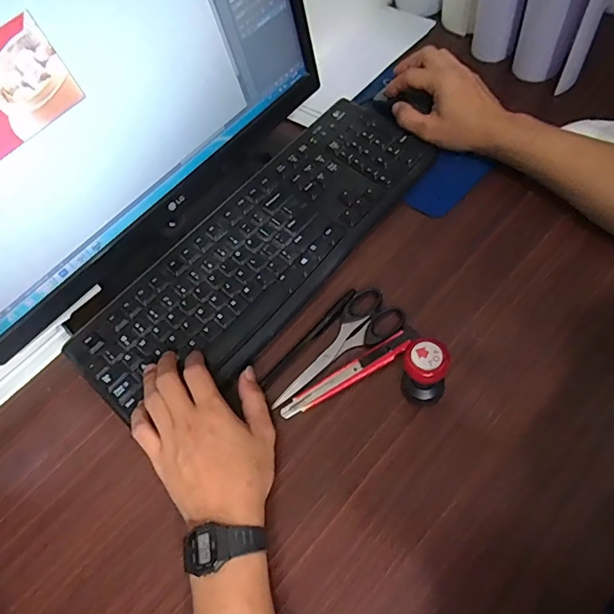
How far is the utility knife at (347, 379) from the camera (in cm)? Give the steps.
Opposite edges: (282, 418), (416, 333)
Real size parallel to the image plane ≈ 14.8 cm
Apparent size = sqrt((416 - 282)^2 + (418 - 333)^2) = 159 px
Focal length ≈ 460 px
Depth = focal length * real size / apparent size = 460 * 14.8 / 159 = 42.8 cm
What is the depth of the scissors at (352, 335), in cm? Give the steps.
Opposite edges: (271, 404), (404, 312)
Real size parallel to the image plane ≈ 15.6 cm
Apparent size = sqrt((404 - 271)^2 + (404 - 312)^2) = 162 px
Depth = focal length * real size / apparent size = 460 * 15.6 / 162 = 44.3 cm
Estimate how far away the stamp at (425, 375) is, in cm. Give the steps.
Opposite edges: (425, 338), (425, 404)
Real size parallel to the image plane ≈ 5.5 cm
Apparent size = 404 - 338 = 66 px
Depth = focal length * real size / apparent size = 460 * 5.5 / 66 = 38.3 cm
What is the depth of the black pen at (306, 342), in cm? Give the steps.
Opposite edges: (355, 290), (260, 387)
Real size parallel to the image plane ≈ 13.5 cm
Apparent size = sqrt((355 - 260)^2 + (387 - 290)^2) = 136 px
Depth = focal length * real size / apparent size = 460 * 13.5 / 136 = 45.7 cm
